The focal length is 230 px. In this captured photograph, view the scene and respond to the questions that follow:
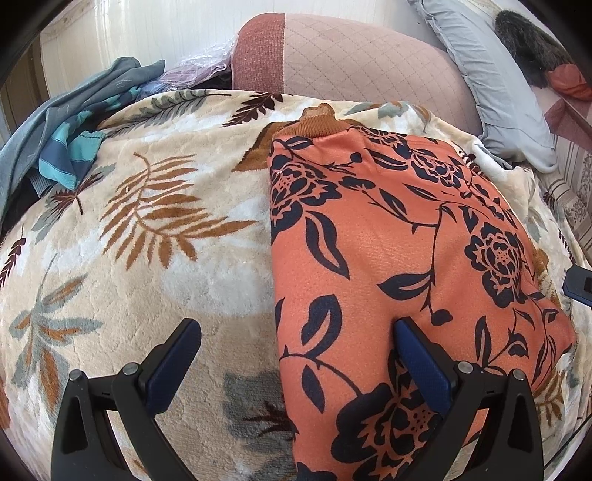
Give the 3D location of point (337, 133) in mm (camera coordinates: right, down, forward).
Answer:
(36, -105, 174)

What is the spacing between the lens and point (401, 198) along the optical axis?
0.135 m

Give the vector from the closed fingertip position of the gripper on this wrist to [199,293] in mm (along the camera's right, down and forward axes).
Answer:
(-63, -10, 8)

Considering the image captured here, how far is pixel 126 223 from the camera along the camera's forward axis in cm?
16.2

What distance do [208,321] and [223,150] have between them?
184mm

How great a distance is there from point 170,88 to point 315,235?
0.466m

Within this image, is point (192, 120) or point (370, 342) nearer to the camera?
point (370, 342)

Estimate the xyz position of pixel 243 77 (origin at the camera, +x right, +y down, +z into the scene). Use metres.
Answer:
(-0.100, -0.343, 0.333)

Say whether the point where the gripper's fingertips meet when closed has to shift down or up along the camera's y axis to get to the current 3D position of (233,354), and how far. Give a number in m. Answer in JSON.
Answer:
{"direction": "down", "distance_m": 0.023}

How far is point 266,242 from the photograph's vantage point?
16.7 centimetres

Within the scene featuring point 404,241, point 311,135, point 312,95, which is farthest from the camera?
point 312,95

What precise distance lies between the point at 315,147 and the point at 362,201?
78 millimetres

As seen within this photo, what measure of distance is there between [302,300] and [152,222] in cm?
14.8

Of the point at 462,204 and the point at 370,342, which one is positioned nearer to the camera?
the point at 370,342

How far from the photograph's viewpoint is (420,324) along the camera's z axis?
0.328 ft

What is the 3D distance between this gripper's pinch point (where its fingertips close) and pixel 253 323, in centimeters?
2.6

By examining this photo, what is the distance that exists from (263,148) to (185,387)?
9.04 inches

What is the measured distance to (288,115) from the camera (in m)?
0.284

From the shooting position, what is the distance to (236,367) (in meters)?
0.117

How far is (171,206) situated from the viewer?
17.5cm

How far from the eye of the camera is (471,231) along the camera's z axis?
0.397ft

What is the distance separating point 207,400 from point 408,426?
0.355 feet

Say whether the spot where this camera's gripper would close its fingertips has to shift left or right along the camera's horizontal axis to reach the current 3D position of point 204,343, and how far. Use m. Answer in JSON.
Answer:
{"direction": "left", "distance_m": 0.054}

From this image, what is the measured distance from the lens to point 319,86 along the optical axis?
0.338 metres

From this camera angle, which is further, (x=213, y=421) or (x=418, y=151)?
(x=418, y=151)

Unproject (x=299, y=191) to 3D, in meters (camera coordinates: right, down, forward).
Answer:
(0.002, -0.038, 0.132)

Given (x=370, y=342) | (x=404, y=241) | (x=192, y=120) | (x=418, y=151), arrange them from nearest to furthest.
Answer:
(x=370, y=342)
(x=404, y=241)
(x=418, y=151)
(x=192, y=120)
